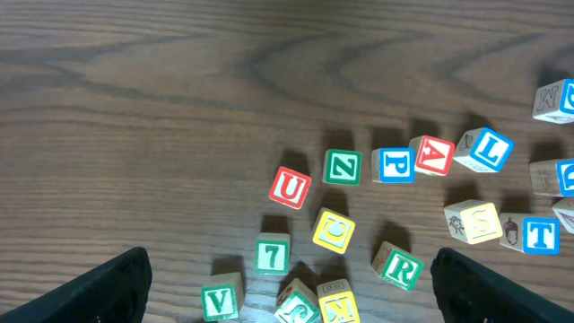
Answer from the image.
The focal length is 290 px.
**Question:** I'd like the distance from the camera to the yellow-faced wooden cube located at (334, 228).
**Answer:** About 254 millimetres from the camera.

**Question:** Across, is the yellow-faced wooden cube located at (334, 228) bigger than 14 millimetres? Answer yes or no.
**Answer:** yes

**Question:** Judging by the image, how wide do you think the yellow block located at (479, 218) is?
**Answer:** About 30 millimetres.

